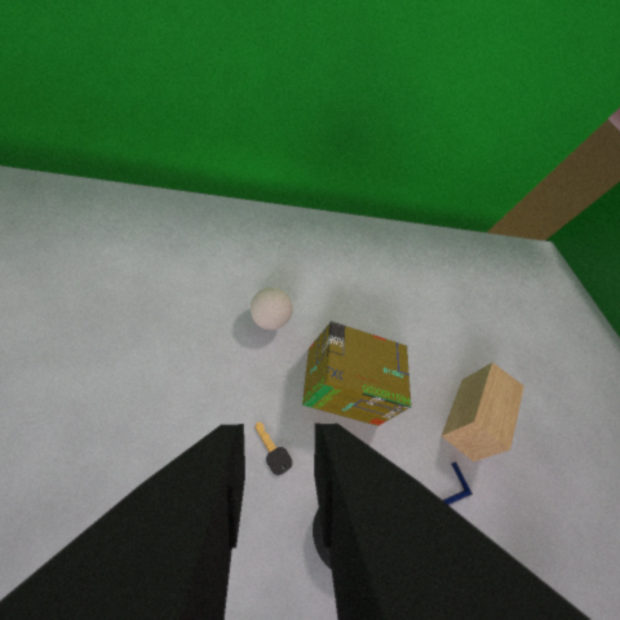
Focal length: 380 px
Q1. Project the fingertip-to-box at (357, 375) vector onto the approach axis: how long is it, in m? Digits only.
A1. 0.214

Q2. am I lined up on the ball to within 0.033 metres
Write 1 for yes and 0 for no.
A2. 1

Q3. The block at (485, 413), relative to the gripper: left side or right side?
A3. right

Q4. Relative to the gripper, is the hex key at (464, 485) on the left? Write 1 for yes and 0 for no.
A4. 0

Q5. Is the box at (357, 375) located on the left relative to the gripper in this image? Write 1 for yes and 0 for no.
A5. 0

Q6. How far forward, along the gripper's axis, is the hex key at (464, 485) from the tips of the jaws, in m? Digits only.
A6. 0.224

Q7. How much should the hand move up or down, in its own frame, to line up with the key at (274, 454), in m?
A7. down 0.131

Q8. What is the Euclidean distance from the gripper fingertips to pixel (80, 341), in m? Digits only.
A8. 0.279

